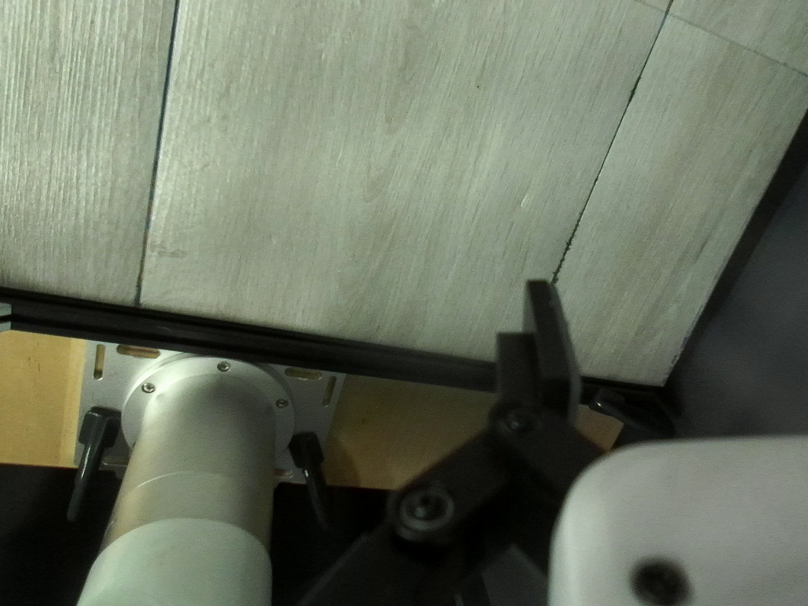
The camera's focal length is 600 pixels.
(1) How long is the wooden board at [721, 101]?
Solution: It's about 294 mm long.
